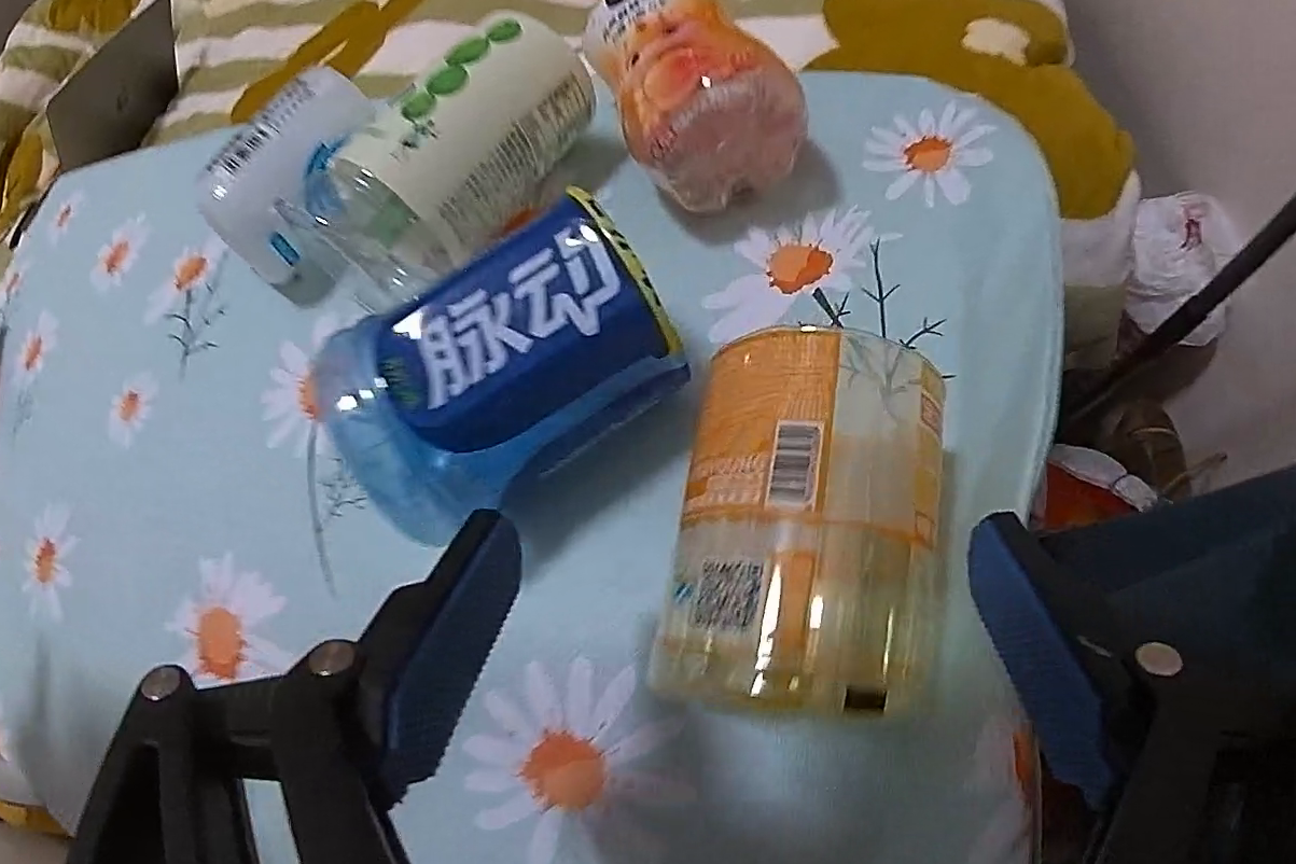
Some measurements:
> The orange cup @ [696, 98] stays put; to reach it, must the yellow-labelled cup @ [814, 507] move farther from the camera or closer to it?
farther
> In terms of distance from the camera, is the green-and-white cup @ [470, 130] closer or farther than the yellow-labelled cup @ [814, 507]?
farther
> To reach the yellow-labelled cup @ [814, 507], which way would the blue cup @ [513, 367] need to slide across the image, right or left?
right
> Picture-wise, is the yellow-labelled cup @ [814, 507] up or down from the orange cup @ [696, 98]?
down
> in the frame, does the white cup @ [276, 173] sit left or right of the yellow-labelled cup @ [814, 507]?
left
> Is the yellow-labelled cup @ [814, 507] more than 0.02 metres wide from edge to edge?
yes
